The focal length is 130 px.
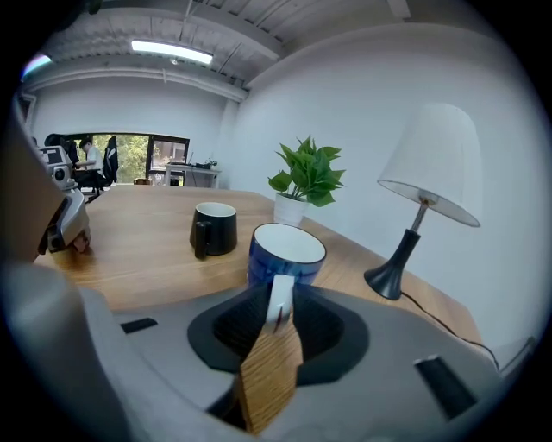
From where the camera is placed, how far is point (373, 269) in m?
0.25

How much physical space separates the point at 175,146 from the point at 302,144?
11.334 feet

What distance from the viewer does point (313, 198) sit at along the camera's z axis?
36.9cm

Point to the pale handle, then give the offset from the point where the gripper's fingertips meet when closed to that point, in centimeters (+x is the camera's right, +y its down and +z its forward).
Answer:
(277, 298), offset (0.7, 1.3, -0.8)

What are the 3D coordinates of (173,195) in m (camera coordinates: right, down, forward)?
(-0.406, -0.091, 0.427)

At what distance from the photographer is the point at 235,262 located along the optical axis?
8.14 inches

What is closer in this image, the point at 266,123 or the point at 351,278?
the point at 351,278

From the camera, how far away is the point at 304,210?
0.38m

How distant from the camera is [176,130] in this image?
2081 mm

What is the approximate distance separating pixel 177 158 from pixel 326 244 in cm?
361.9

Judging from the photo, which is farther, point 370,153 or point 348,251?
point 370,153

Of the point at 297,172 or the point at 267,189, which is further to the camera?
the point at 267,189

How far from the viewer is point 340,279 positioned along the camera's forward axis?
0.23 meters

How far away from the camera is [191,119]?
2.15 m

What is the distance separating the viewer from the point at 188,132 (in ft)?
7.39

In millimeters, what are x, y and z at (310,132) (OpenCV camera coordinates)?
(307, -819, 1087)

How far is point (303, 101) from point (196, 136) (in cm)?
256.6

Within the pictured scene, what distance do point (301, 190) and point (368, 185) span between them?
0.69 meters
